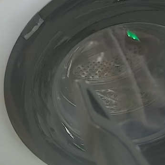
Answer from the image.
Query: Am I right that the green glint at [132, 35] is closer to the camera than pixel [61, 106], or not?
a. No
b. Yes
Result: b
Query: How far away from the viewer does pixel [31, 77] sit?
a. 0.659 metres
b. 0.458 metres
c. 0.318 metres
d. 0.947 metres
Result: b
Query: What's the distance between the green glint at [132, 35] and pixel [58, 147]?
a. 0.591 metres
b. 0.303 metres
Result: b
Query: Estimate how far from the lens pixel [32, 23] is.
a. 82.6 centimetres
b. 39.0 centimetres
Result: b
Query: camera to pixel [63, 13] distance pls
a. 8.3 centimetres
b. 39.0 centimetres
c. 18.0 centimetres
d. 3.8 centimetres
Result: b
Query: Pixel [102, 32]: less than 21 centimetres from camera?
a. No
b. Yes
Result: a
